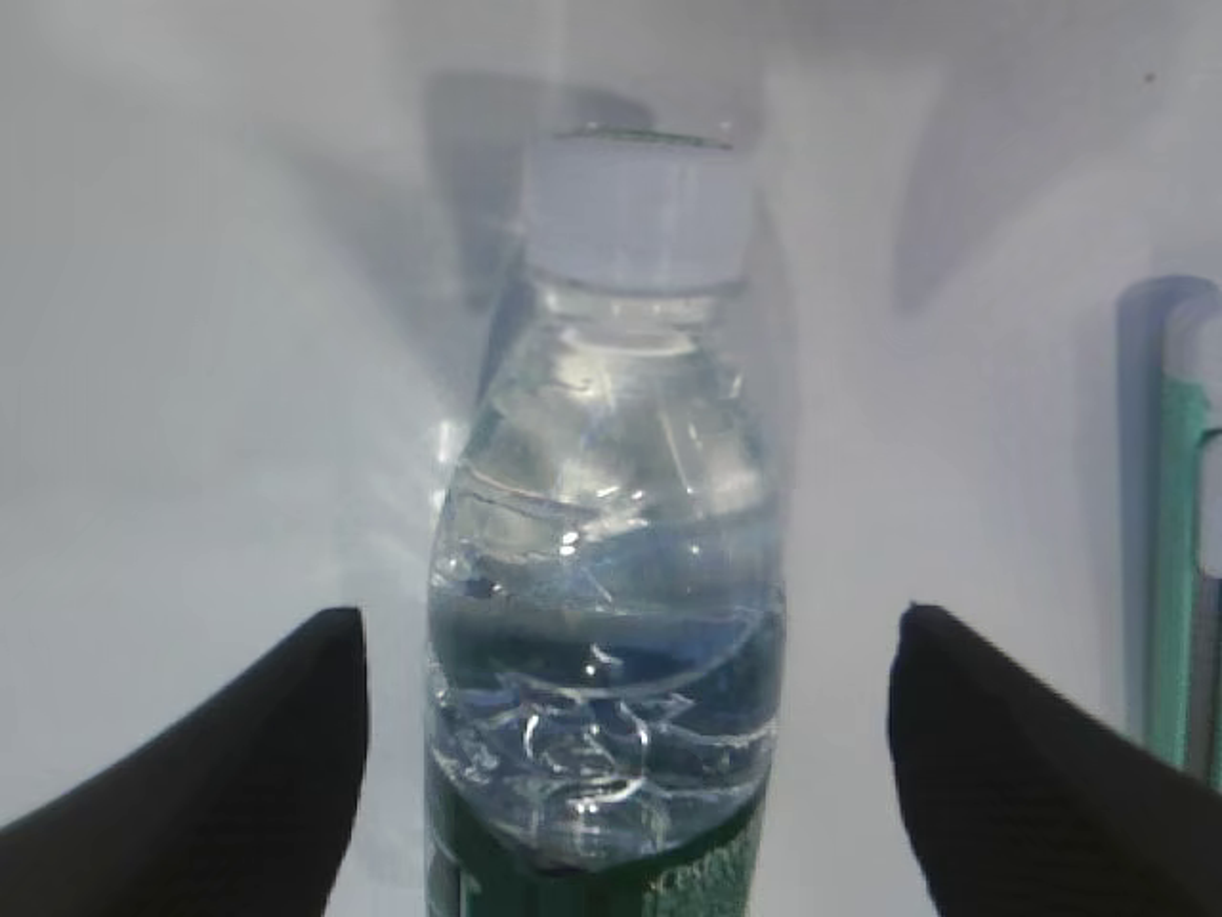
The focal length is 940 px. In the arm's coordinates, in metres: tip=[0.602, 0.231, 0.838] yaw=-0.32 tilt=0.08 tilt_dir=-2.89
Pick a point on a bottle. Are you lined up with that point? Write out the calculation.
Bottle: at (608, 597)
Going straight down, the gripper lands at: (635, 608)
Error right in the image ≈ -0.004 m
Error up in the image ≈ 0.001 m
Image right, in the arm's axes = (cos(yaw), sin(yaw)) = (cos(-0.32), sin(-0.32)) = (0.949, -0.315)
Image up, in the arm's axes = (-sin(yaw), cos(yaw)) = (0.315, 0.949)
Move = error right × image right + error up × image up = -0.004 × (0.949, -0.315) + 0.001 × (0.315, 0.949) = (-0.003, 0.002) m
New position = tip + move = (0.602, 0.231) + (-0.003, 0.002) = (0.599, 0.233) m
Length of the move = √((-0.003)² + 0.002²) = 0.004 m
Lined up (within 0.02 m)? 0.004 < 0.02, so yes
